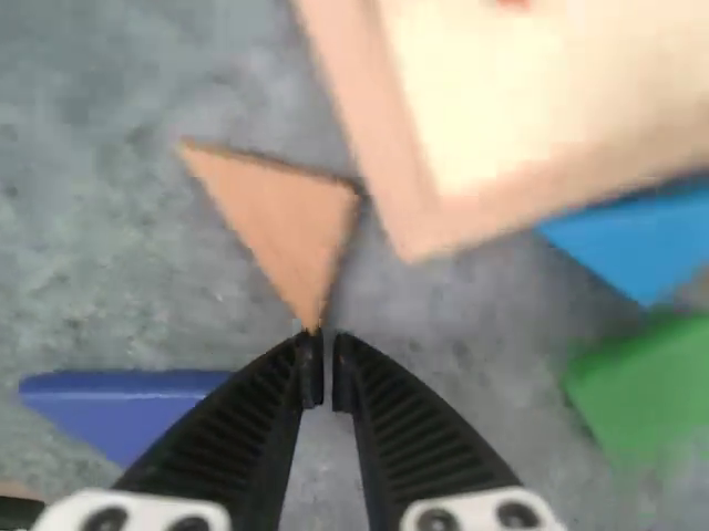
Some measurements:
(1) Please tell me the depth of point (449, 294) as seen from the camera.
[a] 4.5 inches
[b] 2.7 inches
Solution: [a]
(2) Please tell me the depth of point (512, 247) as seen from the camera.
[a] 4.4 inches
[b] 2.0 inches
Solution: [a]
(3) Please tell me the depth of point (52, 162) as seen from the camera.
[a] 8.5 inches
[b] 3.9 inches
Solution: [b]
